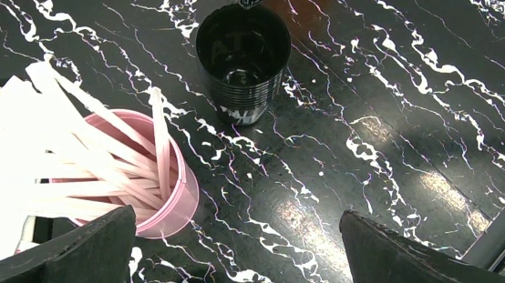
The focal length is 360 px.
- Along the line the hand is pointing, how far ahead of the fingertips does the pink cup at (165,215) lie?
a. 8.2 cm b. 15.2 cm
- a.
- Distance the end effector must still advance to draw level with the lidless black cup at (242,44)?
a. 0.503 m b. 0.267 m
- b.
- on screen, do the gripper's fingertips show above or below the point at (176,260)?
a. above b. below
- a.
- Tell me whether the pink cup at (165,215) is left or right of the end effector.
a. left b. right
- a.
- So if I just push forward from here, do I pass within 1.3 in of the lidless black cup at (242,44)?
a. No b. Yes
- a.
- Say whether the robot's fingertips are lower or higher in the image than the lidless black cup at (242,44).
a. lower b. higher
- a.
